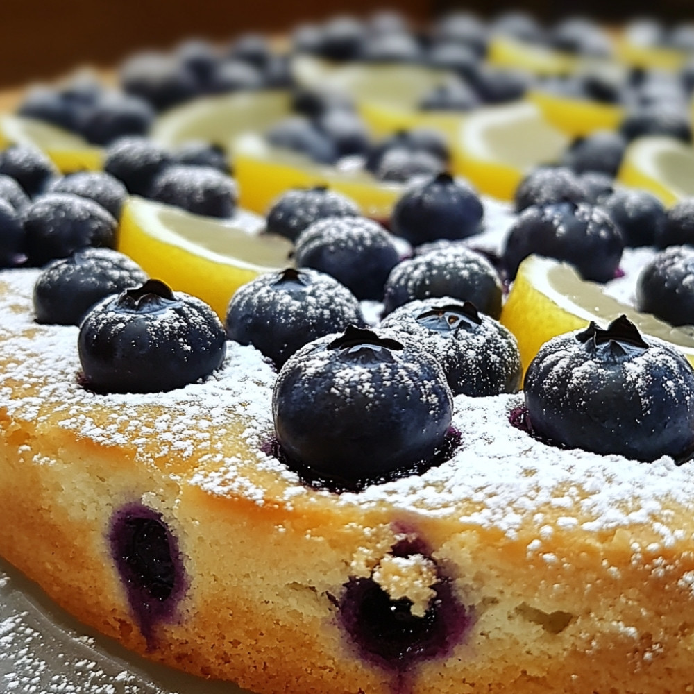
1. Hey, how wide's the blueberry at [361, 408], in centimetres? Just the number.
1.6
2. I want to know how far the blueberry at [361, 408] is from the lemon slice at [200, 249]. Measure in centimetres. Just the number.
4.9
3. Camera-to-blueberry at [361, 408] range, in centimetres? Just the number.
12.2
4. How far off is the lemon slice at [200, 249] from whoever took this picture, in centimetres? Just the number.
16.3
